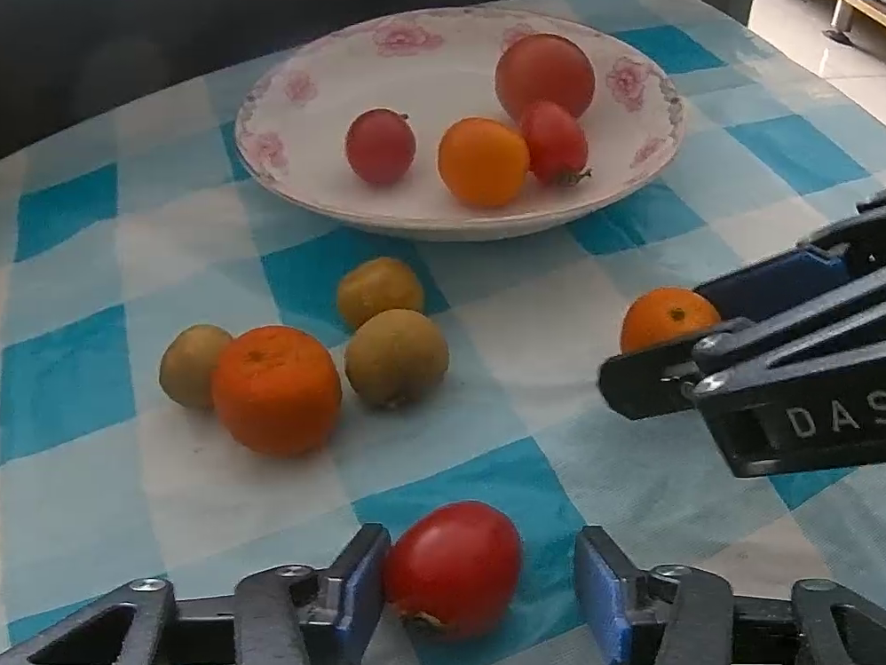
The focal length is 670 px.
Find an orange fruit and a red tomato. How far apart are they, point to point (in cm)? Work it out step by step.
Orange fruit: pixel (274, 378), depth ≈ 16.9 cm
Red tomato: pixel (452, 571), depth ≈ 13.6 cm
Gap across the image ≈ 6.3 cm
Depth gap = 16.9 - 13.6 = 3.3 cm
Distance = √(gap across the image² + depth gap²) = √(6.3² + 3.3²) = 7.1 cm
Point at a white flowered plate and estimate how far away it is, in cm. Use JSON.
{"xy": [427, 66], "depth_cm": 30.3}
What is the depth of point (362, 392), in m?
0.19
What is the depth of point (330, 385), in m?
0.18
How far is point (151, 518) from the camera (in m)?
0.17
